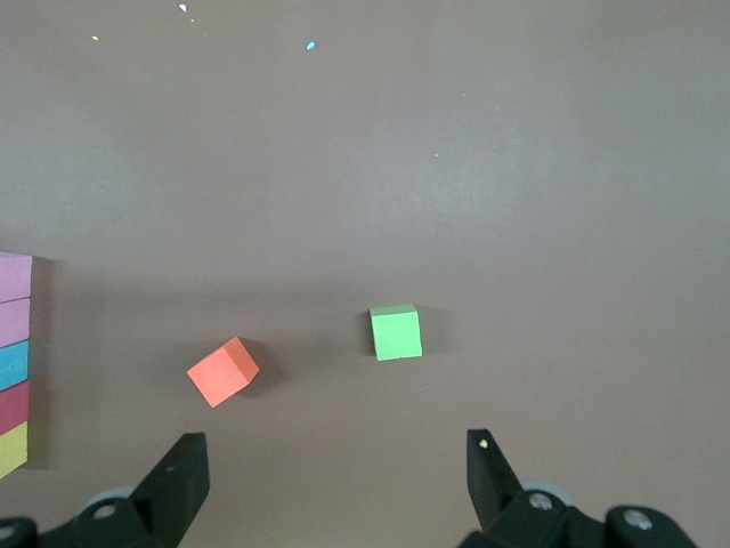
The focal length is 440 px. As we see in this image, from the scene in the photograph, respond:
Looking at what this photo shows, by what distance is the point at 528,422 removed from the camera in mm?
639

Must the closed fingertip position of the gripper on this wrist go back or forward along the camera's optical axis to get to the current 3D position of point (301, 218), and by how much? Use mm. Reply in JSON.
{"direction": "forward", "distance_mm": 446}

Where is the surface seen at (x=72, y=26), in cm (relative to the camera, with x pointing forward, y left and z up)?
(58.3, 39.4, 33.2)

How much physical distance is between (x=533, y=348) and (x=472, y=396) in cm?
11.0

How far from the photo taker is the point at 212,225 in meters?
0.612

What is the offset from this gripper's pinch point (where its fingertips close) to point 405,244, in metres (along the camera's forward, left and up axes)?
(0.448, -0.063, 0.102)

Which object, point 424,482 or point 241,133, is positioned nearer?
point 241,133

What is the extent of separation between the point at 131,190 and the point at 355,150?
314 mm

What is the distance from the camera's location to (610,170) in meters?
0.598

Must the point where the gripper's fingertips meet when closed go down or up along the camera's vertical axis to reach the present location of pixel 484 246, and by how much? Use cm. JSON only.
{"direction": "up", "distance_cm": 10.1}

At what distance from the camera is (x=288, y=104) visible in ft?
1.942

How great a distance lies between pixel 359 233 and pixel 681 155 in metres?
0.450

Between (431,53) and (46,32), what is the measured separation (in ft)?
1.688

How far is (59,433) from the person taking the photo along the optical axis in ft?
2.127

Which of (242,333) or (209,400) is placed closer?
(209,400)

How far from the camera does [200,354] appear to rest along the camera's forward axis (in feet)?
2.077

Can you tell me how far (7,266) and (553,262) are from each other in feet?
2.410

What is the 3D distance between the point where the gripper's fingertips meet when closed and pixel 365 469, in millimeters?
536

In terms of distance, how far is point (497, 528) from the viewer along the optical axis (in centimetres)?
9.5

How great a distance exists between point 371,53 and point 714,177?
496mm

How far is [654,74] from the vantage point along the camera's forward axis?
0.583 meters

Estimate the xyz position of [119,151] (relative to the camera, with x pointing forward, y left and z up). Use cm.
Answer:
(60.2, 34.2, 17.1)

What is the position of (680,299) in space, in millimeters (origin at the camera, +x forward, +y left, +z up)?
(617, -441, -34)

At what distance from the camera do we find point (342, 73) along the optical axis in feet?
1.924
